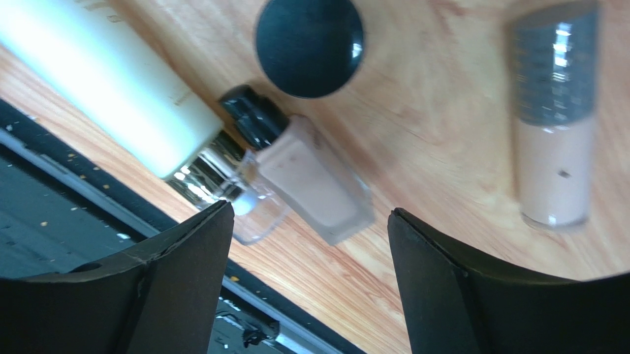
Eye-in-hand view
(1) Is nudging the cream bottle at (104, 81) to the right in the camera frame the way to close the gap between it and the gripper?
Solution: yes
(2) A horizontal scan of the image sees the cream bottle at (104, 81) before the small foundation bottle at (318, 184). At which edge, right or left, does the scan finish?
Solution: right
